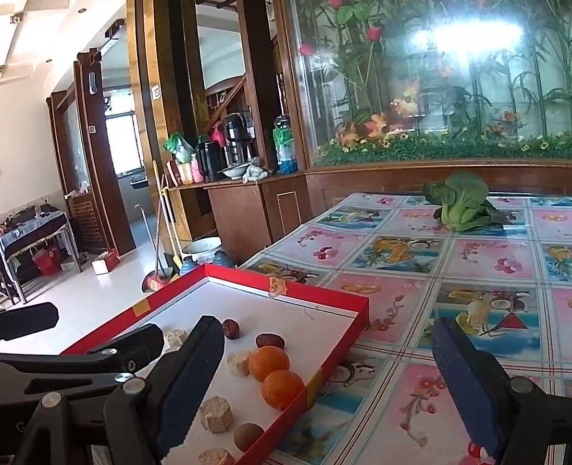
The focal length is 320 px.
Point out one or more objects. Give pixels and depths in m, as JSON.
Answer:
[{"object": "longan", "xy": [248, 436], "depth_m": 0.181}, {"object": "tray", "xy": [280, 284], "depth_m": 0.374}, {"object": "flowered tablecloth", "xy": [566, 297], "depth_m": 0.245}]

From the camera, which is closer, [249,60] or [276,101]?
[249,60]

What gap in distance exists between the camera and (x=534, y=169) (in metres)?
0.975

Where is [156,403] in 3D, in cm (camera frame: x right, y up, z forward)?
(-3.6, -4.4, 7.1)

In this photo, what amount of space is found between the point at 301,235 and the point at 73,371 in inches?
19.91

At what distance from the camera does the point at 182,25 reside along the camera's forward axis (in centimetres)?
191.1

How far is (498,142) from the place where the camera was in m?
1.100

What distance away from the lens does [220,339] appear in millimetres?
112

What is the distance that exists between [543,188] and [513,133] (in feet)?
0.878

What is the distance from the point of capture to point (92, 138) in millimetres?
2972

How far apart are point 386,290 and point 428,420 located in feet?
0.648

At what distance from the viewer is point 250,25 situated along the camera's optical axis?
4.851 ft

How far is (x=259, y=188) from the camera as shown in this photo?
1.578 metres

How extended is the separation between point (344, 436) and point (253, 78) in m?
1.686

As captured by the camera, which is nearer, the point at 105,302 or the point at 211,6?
the point at 105,302

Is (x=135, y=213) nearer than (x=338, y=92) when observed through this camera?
No

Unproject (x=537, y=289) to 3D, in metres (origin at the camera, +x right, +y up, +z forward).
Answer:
(0.283, -0.066, 0.279)

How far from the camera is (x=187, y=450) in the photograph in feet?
0.627
